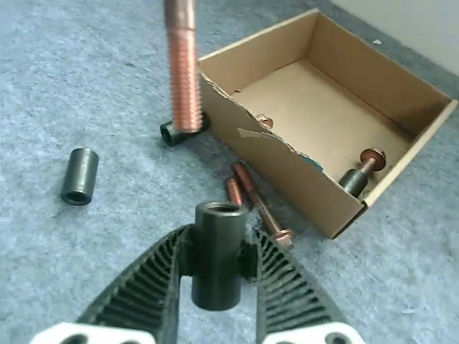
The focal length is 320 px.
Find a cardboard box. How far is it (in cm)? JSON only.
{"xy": [338, 99], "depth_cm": 31.6}
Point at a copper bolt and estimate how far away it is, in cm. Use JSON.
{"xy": [181, 24], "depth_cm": 9.0}
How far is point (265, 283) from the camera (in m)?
0.093
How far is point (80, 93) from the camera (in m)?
0.263
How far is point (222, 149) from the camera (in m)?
0.257
